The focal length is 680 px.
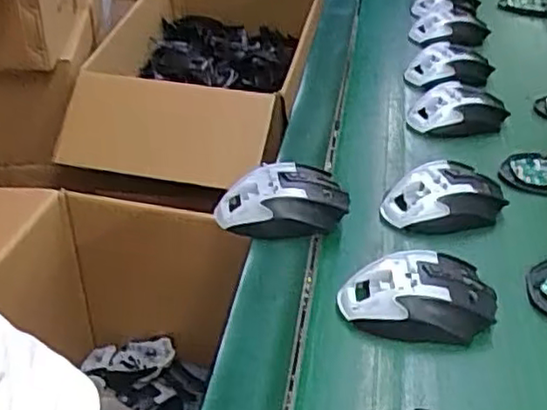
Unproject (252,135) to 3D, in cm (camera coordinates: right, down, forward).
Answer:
(-3.2, -10.8, 105.1)

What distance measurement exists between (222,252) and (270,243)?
28.2 centimetres

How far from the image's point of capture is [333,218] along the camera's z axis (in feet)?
1.93

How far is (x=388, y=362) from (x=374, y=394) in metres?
0.04

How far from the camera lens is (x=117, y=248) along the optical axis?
89.0 cm

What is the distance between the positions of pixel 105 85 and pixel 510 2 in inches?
26.85

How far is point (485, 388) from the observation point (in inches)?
18.32

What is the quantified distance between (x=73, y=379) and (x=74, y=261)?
0.60 metres

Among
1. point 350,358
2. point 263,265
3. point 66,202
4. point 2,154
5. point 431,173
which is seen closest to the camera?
point 350,358

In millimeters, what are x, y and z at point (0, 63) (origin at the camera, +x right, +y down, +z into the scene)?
(-452, -235, 1123)

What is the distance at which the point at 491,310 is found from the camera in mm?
516

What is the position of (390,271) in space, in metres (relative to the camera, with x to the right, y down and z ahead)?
(0.089, 0.051, 0.514)

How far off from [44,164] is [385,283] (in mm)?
865

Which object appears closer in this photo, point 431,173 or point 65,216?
point 431,173

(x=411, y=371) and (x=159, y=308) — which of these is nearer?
(x=411, y=371)

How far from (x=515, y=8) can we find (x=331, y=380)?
34.02 inches

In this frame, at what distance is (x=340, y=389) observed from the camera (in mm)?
452

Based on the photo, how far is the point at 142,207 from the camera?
841mm

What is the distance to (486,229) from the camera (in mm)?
611

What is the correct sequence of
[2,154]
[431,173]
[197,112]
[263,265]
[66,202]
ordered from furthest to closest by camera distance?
[2,154], [197,112], [66,202], [431,173], [263,265]

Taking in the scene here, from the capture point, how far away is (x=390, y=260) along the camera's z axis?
52.0 centimetres

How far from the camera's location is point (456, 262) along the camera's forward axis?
1.754 ft

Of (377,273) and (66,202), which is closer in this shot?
(377,273)
